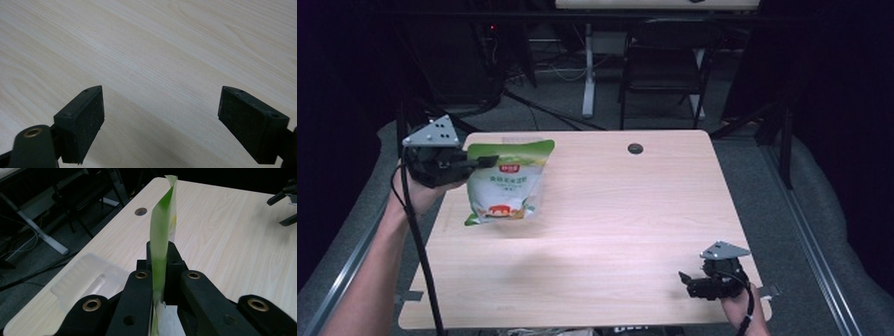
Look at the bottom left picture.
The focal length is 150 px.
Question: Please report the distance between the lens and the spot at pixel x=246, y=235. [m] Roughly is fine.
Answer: approximately 0.44 m

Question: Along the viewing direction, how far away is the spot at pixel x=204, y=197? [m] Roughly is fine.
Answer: approximately 0.58 m

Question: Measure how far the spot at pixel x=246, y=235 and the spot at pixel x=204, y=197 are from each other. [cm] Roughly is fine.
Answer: approximately 23 cm

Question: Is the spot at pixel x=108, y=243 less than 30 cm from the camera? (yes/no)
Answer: no

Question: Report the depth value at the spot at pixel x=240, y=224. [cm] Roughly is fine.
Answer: approximately 47 cm

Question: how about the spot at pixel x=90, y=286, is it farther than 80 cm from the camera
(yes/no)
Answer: no

